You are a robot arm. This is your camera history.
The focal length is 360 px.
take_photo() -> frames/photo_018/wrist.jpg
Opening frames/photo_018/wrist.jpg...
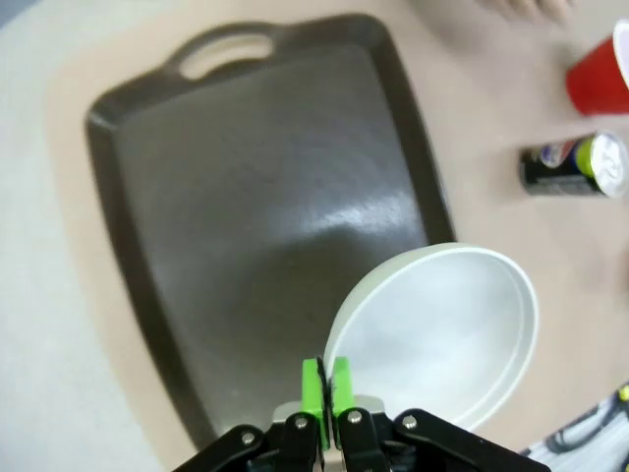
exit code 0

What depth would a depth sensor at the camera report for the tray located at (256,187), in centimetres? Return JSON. {"estimate_cm": 29.7}
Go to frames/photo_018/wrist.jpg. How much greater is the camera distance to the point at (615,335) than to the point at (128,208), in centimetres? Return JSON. {"estimate_cm": 5.1}
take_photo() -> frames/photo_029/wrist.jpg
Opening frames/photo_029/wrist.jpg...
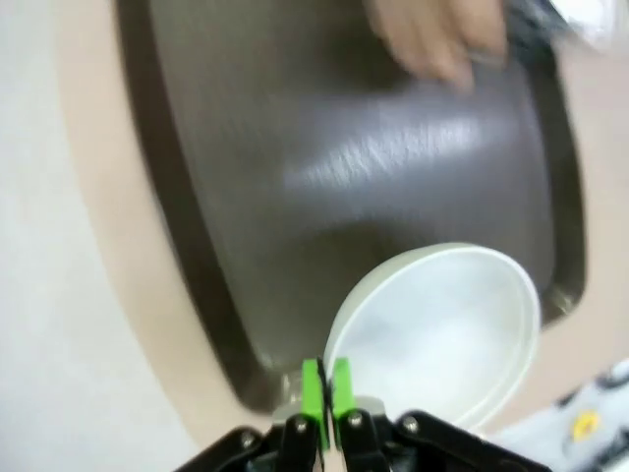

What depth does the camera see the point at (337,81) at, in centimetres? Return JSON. {"estimate_cm": 20.8}
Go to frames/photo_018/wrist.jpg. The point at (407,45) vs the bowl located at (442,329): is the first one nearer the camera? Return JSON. {"estimate": false}
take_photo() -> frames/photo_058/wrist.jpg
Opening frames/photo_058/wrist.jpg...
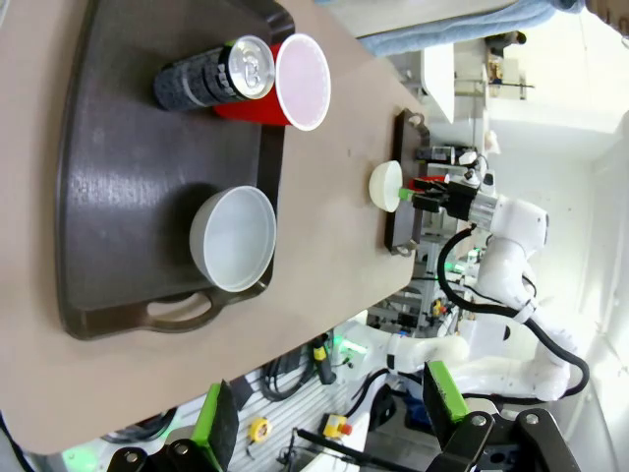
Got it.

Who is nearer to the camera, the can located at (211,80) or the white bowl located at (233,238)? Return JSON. {"estimate": "can"}
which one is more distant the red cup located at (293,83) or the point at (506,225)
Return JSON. {"estimate": "point at (506,225)"}
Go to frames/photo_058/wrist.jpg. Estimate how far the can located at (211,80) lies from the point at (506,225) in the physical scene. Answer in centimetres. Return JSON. {"estimate_cm": 63.1}
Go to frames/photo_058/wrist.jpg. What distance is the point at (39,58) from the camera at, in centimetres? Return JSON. {"estimate_cm": 19.3}
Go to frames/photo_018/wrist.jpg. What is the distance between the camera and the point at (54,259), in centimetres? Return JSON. {"estimate_cm": 29.3}
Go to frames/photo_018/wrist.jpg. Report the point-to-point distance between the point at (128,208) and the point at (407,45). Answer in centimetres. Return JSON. {"estimate_cm": 30.0}
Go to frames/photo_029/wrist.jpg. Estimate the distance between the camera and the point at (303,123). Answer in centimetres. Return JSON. {"estimate_cm": 21.2}
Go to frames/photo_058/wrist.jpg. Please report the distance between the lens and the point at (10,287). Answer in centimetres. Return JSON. {"estimate_cm": 20.6}
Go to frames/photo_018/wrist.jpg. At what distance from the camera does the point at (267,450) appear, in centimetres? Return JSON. {"estimate_cm": 8.8}
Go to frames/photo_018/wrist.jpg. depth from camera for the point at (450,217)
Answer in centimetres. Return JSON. {"estimate_cm": 28.5}
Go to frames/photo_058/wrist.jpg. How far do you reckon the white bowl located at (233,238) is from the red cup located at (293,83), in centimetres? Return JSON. {"estimate_cm": 18.7}
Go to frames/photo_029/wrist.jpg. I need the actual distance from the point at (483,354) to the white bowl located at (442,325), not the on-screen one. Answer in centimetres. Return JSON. {"estimate_cm": 2.9}
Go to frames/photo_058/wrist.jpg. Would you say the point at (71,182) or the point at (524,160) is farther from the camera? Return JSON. {"estimate": "point at (524,160)"}
